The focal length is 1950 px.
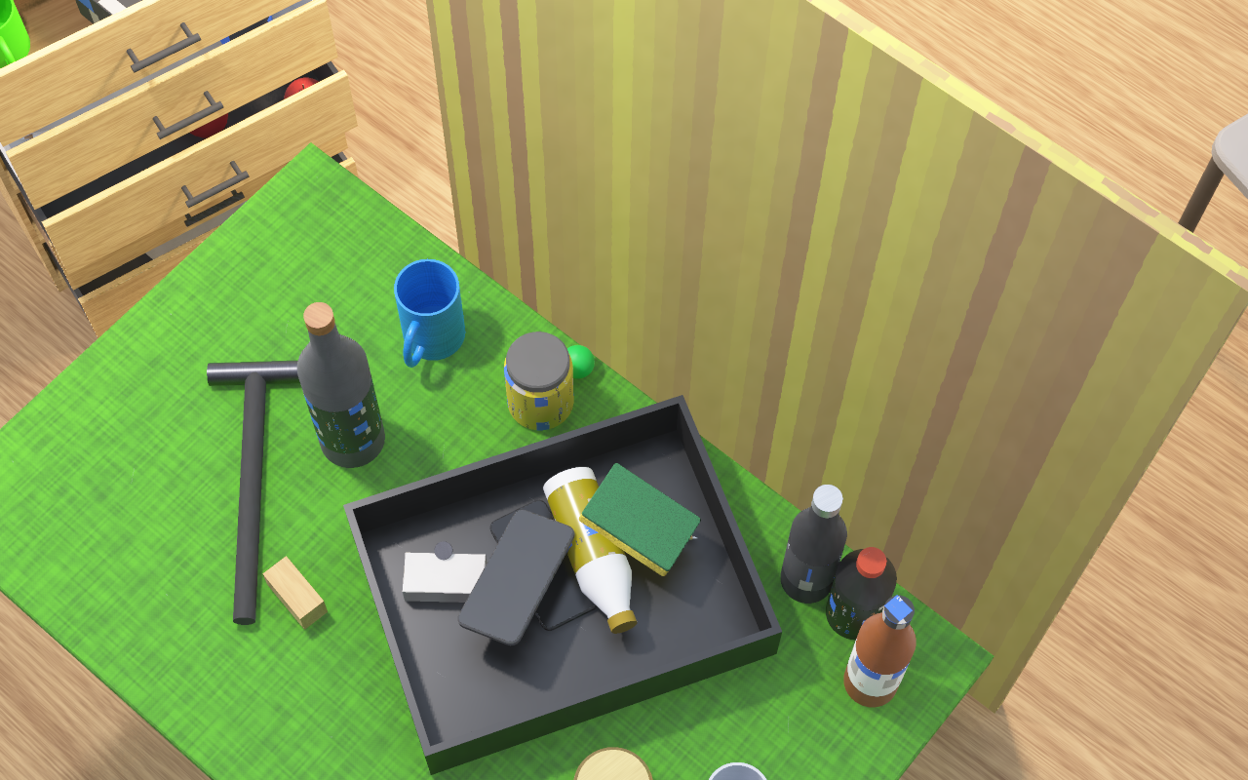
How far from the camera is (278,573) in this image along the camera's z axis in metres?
2.156

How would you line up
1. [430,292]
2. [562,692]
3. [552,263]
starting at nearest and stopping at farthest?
[562,692], [430,292], [552,263]

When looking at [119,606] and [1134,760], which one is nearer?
[119,606]

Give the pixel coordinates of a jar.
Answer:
[539, 380]

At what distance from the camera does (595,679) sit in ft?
7.020

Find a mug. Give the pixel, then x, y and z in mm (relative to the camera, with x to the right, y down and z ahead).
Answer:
(426, 296), at (-234, -111, 2319)

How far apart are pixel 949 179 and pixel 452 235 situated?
1.466 metres

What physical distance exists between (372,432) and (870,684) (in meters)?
0.620

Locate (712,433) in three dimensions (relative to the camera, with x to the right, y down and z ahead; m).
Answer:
(0.131, 0.064, 2.893)

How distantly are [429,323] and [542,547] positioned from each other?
296 millimetres

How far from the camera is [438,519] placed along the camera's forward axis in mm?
2221

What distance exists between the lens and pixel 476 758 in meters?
2.097

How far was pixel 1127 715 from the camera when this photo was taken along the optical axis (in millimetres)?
2941

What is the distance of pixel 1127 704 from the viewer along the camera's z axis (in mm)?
2949

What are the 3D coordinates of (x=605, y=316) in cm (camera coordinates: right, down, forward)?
(-2.6, -10.7, 284.3)

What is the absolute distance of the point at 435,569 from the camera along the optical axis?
85.11 inches

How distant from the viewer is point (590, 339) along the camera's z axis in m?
2.952

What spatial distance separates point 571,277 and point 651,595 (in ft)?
2.489

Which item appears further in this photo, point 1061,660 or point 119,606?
point 1061,660
